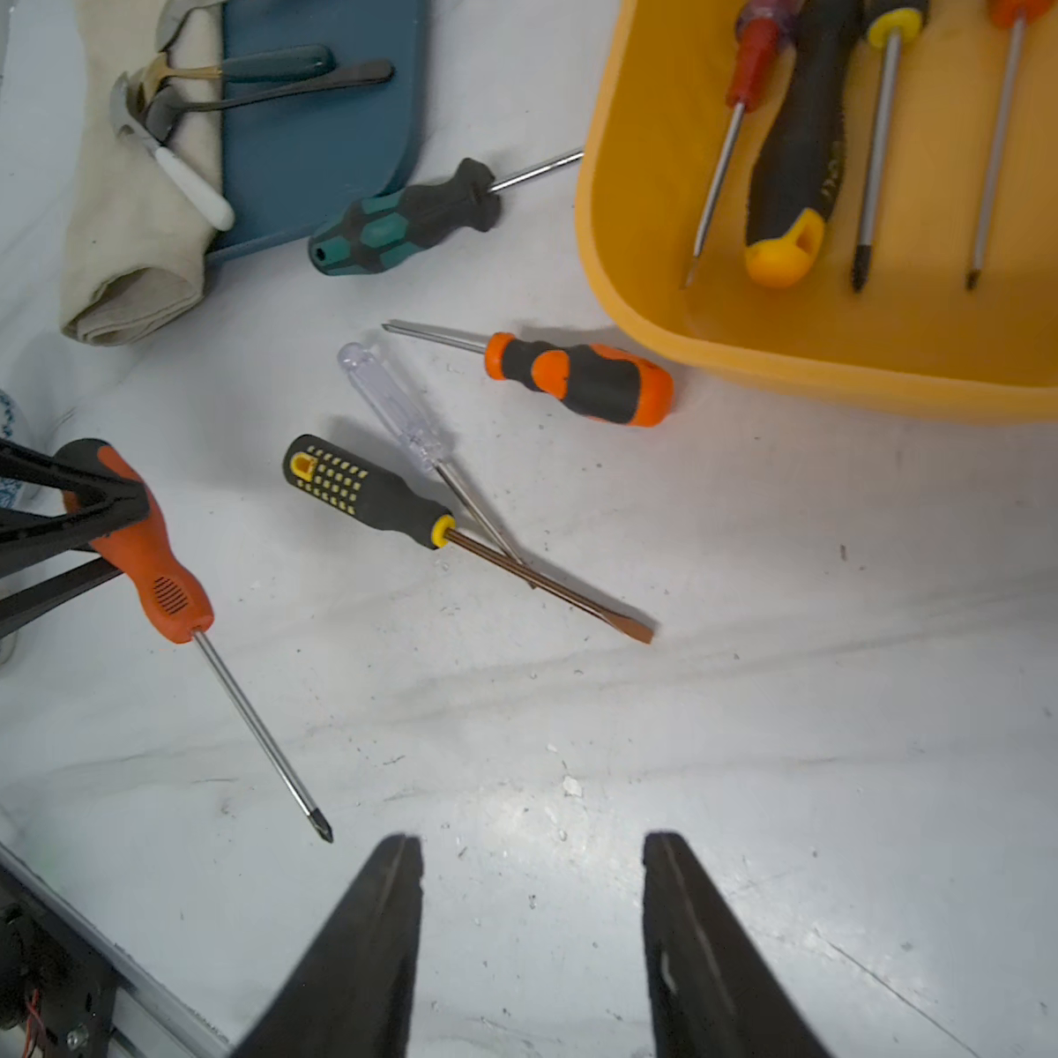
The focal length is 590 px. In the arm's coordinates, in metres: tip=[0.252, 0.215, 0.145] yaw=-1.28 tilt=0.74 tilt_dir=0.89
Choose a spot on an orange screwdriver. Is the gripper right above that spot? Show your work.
Orange screwdriver: pixel (167, 585)
Spot straight below the gripper: (703, 726)
Error right in the image ≈ -0.196 m
Error up in the image ≈ 0.047 m
Image right, in the arm's axes = (cos(yaw), sin(yaw)) = (cos(-1.28), sin(-1.28)) = (0.287, -0.958)
Image up, in the arm's axes = (-sin(yaw), cos(yaw)) = (0.958, 0.287)
Move = error right · image right + error up · image up = -0.196 · (0.287, -0.958) + 0.047 · (0.958, 0.287) = (-0.011, 0.201) m
Goal = tip + move = (0.252, 0.215) + (-0.011, 0.201) = (0.241, 0.416) m
Length of the move = √((-0.011)² + 0.201²) = 0.201 m
Lined up (within 0.02 m)? 0.201 ≥ 0.02, so no
